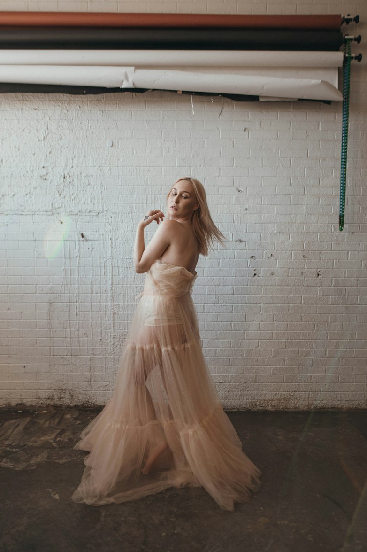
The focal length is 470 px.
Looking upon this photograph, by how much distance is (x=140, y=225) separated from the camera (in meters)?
3.05

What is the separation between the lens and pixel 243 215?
4.11 m

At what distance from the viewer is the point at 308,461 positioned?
3271 mm

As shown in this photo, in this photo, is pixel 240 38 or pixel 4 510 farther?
pixel 240 38

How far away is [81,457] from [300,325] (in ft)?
7.07

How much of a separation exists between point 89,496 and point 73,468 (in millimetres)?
433

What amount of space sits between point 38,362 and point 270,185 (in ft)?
8.42

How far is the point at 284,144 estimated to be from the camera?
4.07m

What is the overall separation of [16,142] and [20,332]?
165 centimetres

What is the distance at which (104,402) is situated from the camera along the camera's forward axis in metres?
4.21

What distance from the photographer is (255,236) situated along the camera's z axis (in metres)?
4.12

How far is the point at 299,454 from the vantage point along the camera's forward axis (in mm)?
3381

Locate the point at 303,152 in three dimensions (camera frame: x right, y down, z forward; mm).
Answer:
(1019, -1047, 4078)

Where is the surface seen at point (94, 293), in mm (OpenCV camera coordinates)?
(-791, 155, 4168)

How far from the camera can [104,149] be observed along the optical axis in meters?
4.07

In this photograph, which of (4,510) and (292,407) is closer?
(4,510)

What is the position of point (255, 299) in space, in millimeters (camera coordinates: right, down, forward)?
(630, 213, 4166)

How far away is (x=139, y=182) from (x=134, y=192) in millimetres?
94

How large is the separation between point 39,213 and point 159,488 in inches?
98.3

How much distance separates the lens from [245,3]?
13.1 ft

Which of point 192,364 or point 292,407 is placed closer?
point 192,364
